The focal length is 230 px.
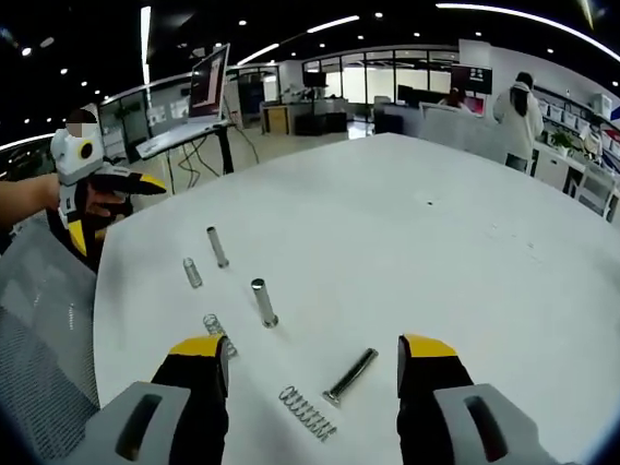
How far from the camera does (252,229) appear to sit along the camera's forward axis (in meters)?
0.369

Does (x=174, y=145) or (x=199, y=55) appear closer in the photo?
(x=174, y=145)

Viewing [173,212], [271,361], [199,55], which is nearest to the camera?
[271,361]

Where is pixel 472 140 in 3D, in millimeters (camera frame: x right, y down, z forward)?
(732, -422, 797)

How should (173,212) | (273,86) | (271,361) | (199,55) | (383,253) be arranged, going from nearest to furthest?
(271,361)
(383,253)
(173,212)
(199,55)
(273,86)

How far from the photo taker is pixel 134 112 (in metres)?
3.726

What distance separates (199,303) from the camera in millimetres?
241

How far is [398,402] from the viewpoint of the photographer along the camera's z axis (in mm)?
137

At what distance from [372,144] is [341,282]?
28.29 inches

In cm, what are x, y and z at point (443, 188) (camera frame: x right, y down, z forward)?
(30.7, -10.3, 46.3)

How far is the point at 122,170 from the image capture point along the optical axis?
0.259 metres

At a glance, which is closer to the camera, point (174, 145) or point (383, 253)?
point (383, 253)

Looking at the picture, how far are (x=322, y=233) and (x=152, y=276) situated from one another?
0.269m

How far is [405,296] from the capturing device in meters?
0.230

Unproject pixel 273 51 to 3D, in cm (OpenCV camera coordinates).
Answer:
(-94.6, -487.9, 477.9)

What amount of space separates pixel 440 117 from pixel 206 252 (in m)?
1.150

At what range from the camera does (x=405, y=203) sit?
0.408 m

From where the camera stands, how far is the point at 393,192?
1.473 feet

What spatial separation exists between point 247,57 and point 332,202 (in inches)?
259.71

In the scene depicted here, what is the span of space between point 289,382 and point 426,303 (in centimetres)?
15.9

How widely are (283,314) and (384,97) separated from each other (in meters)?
5.539

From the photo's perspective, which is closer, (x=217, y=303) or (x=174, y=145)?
(x=217, y=303)

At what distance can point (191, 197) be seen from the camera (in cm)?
52.4
